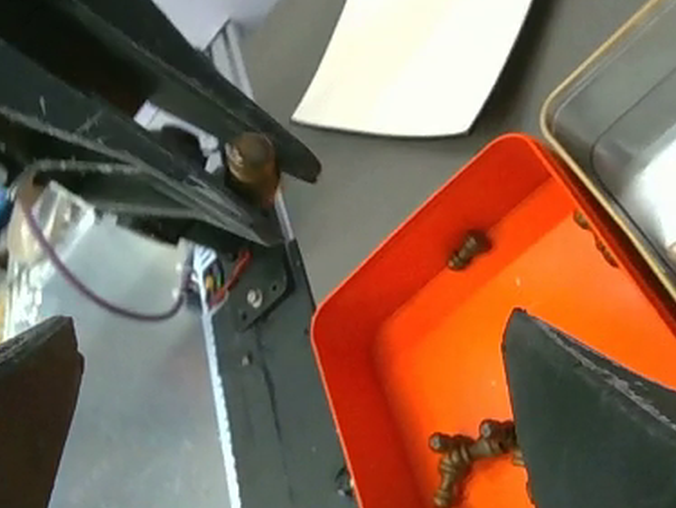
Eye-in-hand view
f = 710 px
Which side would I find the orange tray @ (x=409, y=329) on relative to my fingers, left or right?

right

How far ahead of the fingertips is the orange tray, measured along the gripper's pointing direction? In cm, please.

16.9

